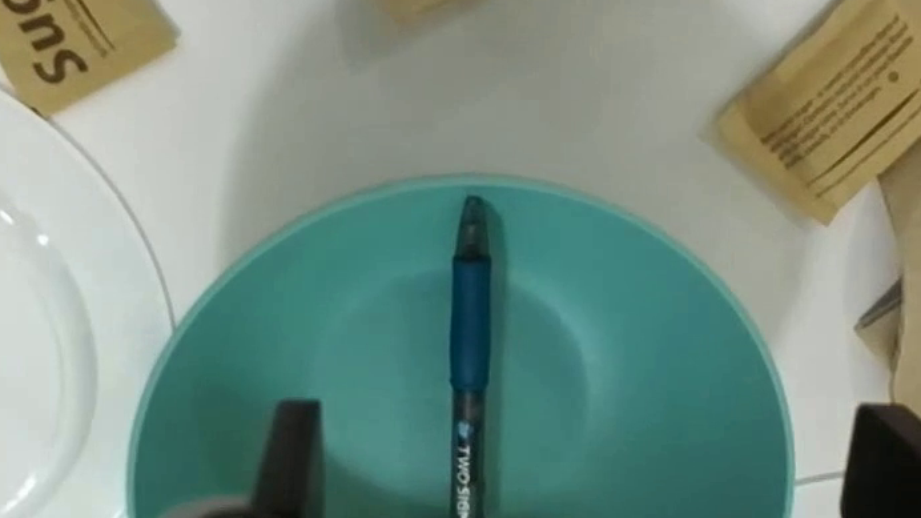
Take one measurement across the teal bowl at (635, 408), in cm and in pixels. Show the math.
Actual size ≈ 16.2 cm
Opposite edges: (185, 320), (790, 494)
Size in pixels = √((790 - 185)² + (494 - 320)²) = 630 px
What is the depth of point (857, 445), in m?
0.16
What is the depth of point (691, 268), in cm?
23.6
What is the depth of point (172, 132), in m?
0.28
